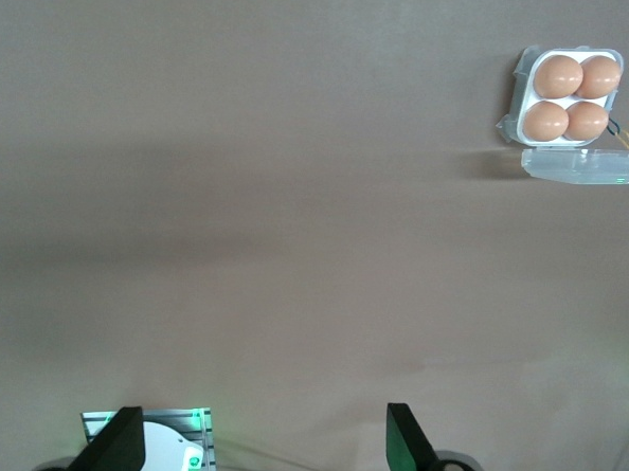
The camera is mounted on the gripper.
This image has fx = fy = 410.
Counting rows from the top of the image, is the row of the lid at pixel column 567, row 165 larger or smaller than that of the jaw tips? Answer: Smaller.
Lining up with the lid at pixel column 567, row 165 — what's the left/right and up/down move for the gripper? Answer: 273 millimetres right, then 130 millimetres up.
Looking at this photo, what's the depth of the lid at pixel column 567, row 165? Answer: 392 millimetres.
